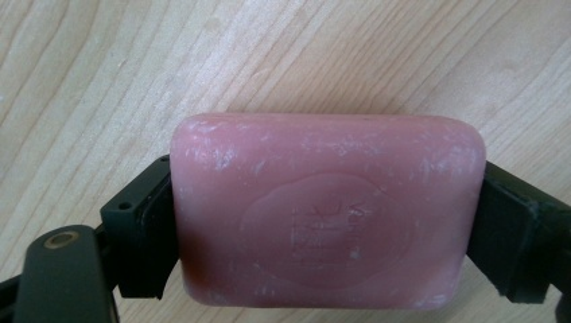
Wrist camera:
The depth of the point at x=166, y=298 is 12.1 centimetres.
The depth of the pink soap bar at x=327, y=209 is 7.0 centimetres.
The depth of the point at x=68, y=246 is 6.2 centimetres.
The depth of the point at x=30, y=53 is 9.6 centimetres.
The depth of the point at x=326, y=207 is 7.0 centimetres.
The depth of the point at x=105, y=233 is 6.6 centimetres.
